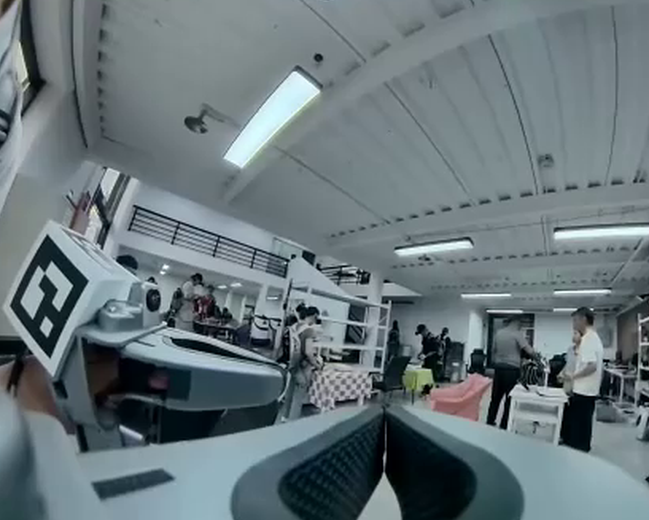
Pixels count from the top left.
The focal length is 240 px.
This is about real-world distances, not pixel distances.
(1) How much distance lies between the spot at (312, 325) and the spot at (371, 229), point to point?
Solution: ~177.3 cm
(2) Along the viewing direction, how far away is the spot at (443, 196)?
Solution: ~247.1 cm
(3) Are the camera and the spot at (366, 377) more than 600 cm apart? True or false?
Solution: false
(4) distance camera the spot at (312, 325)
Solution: ~278.3 cm
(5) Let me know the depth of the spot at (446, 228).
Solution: ~267.5 cm
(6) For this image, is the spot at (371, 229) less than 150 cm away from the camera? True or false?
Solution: false
